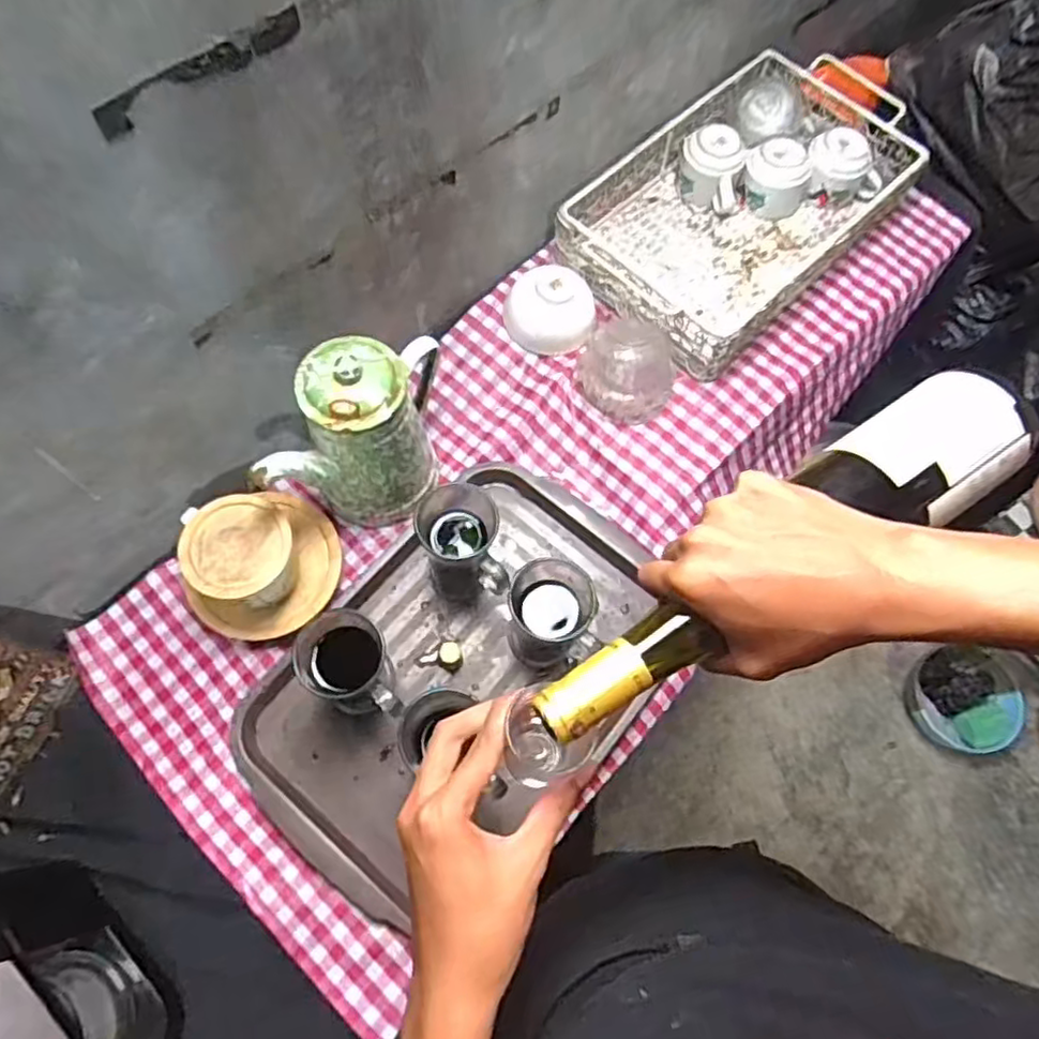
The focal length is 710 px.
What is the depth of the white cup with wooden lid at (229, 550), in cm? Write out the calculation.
Endpoints: (177, 549), (294, 549)
Real size ≈ 11.5 cm
Size in the image = 294 - 177 = 117 px
Distance = focal length · real size / size in the image = 710 · 11.5 / 117 = 69.8 cm
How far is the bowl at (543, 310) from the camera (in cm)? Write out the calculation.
Endpoints: (502, 310), (596, 310)
Real size ≈ 11.1 cm
Size in the image = 596 - 502 = 94 px
Distance = focal length · real size / size in the image = 710 · 11.1 / 94 = 83.8 cm
